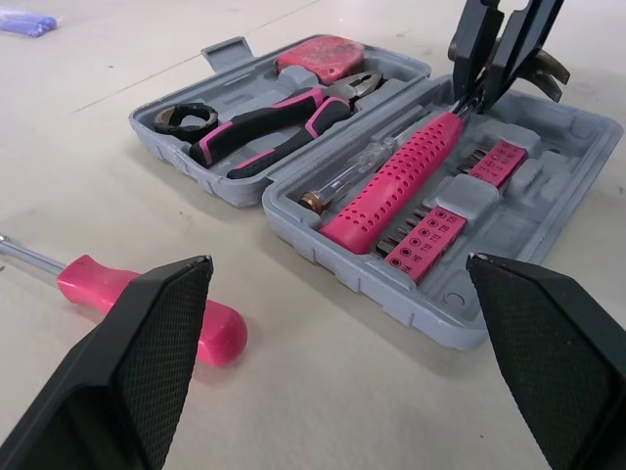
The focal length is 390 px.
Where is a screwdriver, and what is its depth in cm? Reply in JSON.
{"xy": [362, 220], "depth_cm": 17.7}
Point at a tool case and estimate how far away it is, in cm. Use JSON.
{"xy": [568, 142], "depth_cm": 23.8}
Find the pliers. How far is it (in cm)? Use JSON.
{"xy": [318, 107], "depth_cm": 26.3}
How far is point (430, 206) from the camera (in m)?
0.194
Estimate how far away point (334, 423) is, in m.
0.137
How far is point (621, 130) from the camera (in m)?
0.219
